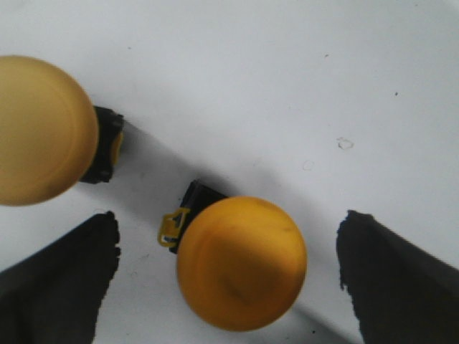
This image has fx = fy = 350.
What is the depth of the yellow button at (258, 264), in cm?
10.2
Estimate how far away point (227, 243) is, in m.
0.100
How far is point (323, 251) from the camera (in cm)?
18.5
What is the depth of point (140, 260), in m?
0.168
